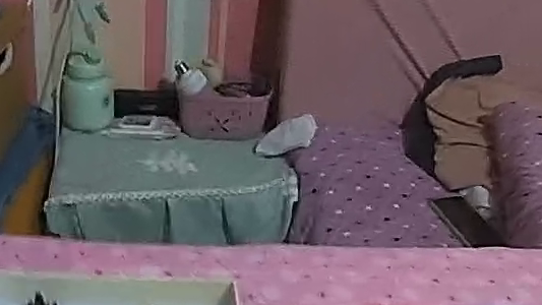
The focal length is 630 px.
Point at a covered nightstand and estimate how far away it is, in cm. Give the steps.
Location: (155, 192)
Edges: (51, 183), (296, 196)
Apparent span = √((296 − 51)² + (196 − 183)²) = 245 px
Real span ≈ 44.9 cm
Distance from the camera = focal length × real span / apparent span = 630 × 44.9 / 245 = 115.5 cm
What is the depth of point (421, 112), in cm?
126.4
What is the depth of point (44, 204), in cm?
114.0
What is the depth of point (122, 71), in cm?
133.3
